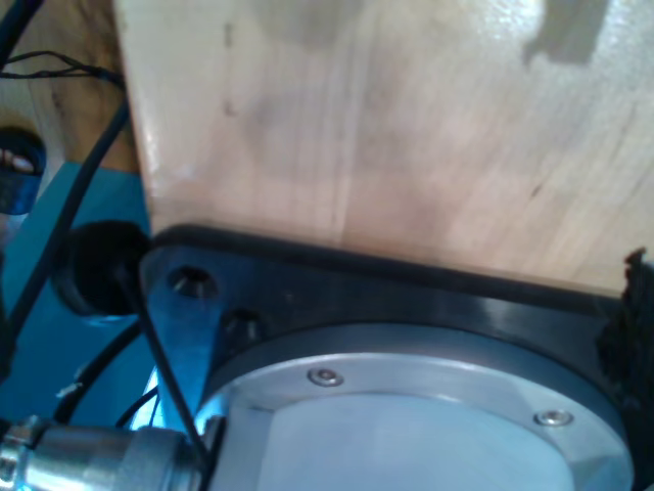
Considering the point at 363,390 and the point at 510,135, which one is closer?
the point at 510,135

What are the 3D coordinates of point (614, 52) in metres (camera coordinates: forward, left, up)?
(0.095, -0.044, 0.030)

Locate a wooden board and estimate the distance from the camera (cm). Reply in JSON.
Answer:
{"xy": [388, 133], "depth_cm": 11.0}

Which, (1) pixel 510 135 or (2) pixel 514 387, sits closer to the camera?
(1) pixel 510 135

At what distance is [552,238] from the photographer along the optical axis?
124 millimetres

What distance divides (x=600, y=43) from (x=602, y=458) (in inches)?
4.22

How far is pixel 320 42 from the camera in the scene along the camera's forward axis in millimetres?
99

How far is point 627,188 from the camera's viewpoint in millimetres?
113

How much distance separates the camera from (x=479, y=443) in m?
0.14

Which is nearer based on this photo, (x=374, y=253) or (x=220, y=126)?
(x=220, y=126)

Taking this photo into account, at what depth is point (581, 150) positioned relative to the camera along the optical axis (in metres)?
0.11

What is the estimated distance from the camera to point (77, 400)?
215 millimetres

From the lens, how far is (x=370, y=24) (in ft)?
0.32

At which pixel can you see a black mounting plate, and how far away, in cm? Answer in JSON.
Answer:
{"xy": [409, 293], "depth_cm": 13.6}

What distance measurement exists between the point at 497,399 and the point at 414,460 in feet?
0.08

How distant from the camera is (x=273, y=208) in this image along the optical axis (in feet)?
0.42

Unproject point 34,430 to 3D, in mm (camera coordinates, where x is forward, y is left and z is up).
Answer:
(156, 72, -45)

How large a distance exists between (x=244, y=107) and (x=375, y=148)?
0.080ft
